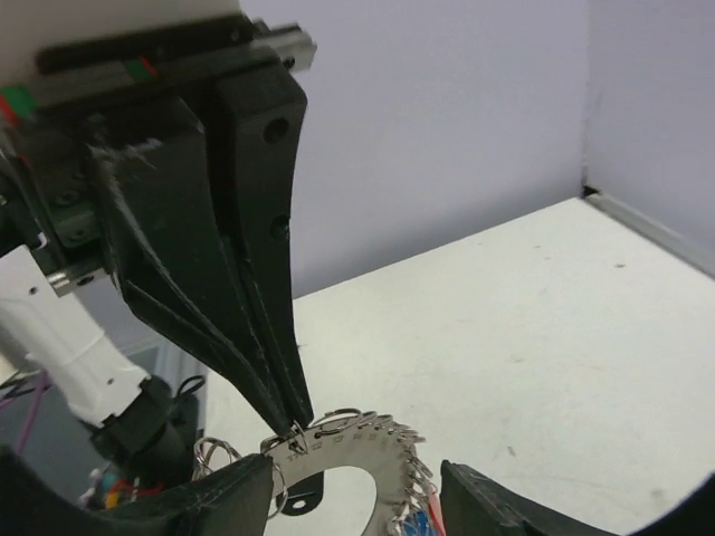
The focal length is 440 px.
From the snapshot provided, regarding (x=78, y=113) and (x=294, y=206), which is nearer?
(x=78, y=113)

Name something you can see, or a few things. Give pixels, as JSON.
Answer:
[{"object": "keyring", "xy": [374, 450]}]

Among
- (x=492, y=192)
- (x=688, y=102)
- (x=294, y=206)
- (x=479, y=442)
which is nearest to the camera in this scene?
(x=479, y=442)

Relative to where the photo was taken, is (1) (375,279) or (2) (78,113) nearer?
(2) (78,113)

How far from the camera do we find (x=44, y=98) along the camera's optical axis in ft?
0.258

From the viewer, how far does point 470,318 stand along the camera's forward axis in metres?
0.598

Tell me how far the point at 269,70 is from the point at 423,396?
18.79 inches

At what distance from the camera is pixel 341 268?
2.725ft

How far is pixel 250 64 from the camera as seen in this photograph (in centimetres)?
9.7

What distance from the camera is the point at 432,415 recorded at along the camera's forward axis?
498 millimetres

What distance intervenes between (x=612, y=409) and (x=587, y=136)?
535 millimetres

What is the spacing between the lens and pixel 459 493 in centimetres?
10.6

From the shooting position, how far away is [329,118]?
67.2 cm

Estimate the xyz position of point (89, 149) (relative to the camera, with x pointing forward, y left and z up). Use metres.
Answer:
(0.082, 0.050, 0.022)

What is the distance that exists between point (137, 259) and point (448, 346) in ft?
1.597

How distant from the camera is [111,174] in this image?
0.085 metres

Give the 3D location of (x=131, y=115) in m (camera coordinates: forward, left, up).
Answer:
(0.085, 0.044, 0.030)
